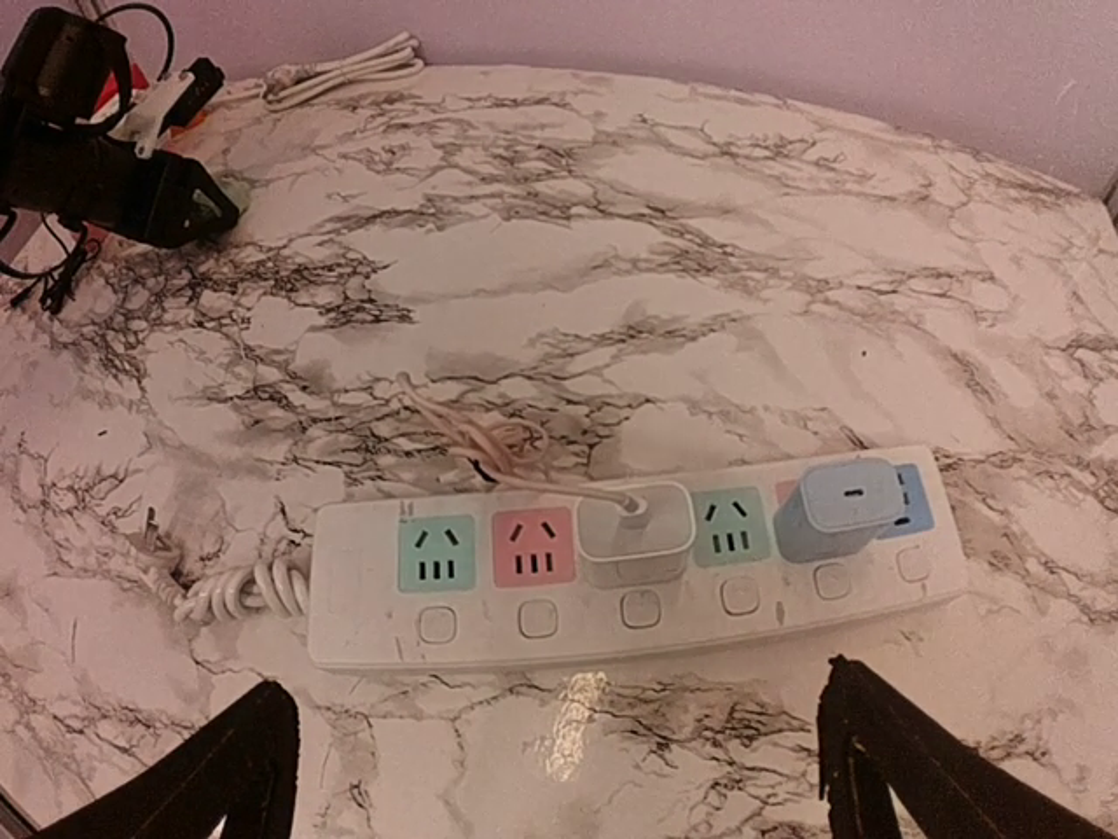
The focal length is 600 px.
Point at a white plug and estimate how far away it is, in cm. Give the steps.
Pixel: (641, 546)
Edges: (577, 543), (694, 526)
Span in the image = √((694 − 577)² + (543 − 526)²) = 118 px
Actual span ≈ 4.2 cm
Distance = focal length × actual span ÷ span in the image = 600 × 4.2 ÷ 118 = 21.4 cm
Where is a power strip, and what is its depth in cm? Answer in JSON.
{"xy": [451, 581], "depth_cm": 24.6}
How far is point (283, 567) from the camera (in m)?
0.255
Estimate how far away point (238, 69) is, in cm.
59.3
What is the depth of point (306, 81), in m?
0.515
